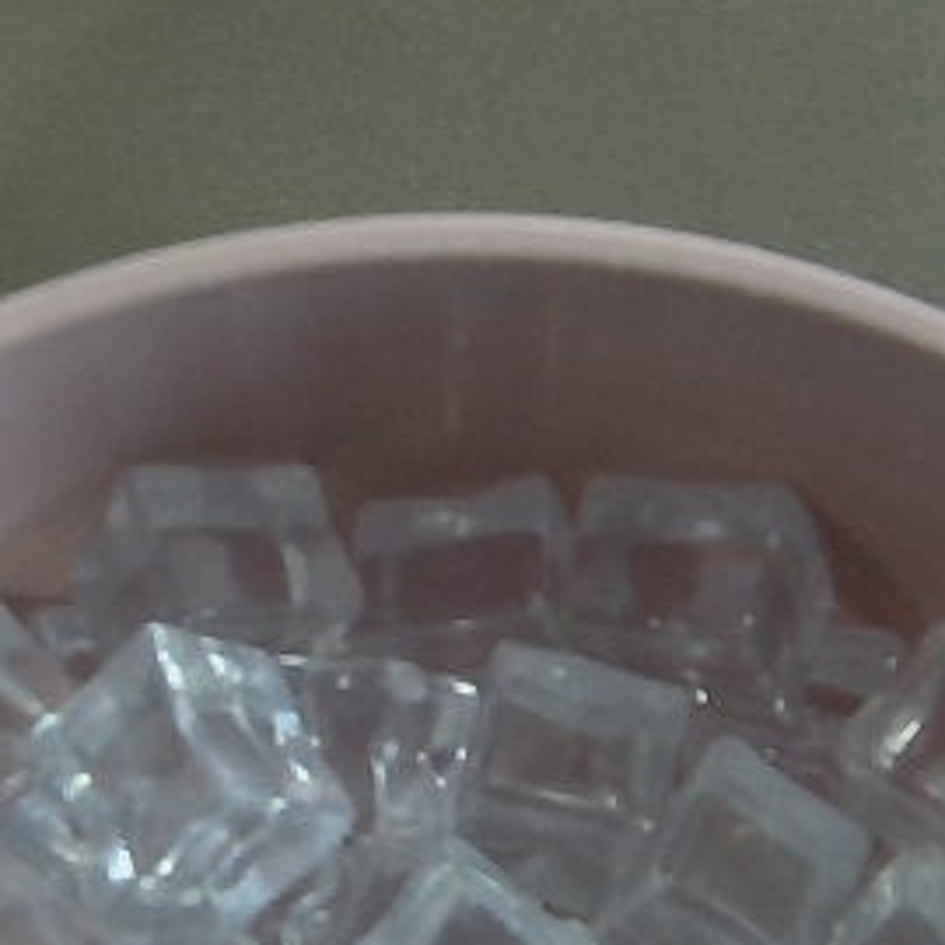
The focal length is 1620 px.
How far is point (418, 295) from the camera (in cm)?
13.4
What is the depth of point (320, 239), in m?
0.13
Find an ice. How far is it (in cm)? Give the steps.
Location: (208, 547)
Edge pixels: (78, 558), (344, 558)
Span in pixels = 344 - 78 = 266 px
Physical span ~ 2.9 cm
Distance = focal length * physical span / span in pixels = 1620 * 2.9 / 266 = 17.7 cm
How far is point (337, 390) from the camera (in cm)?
15.4
